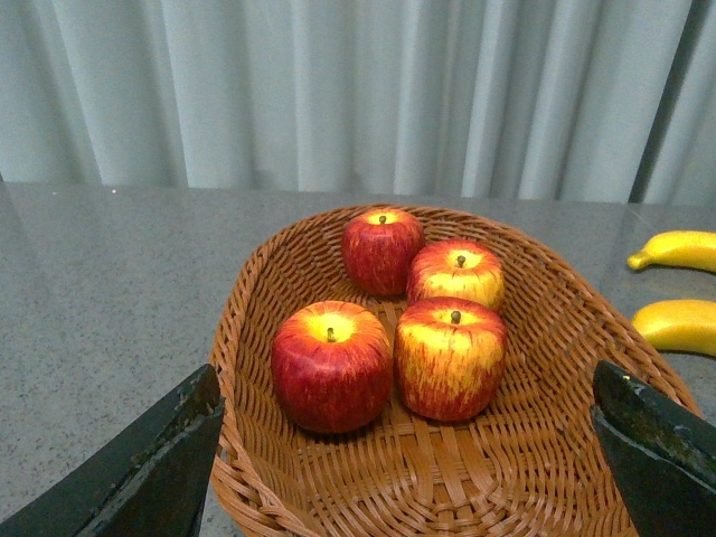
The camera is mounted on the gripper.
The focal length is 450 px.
You point straight at the wicker basket at (520, 470) after moving 3.1 in right and 5.5 in down.
Relative to the camera, the red-and-yellow apple at (384, 239) sits at a depth of 13.5 in.
Looking through the camera, the wicker basket at (520, 470) is about 9.4 in away.
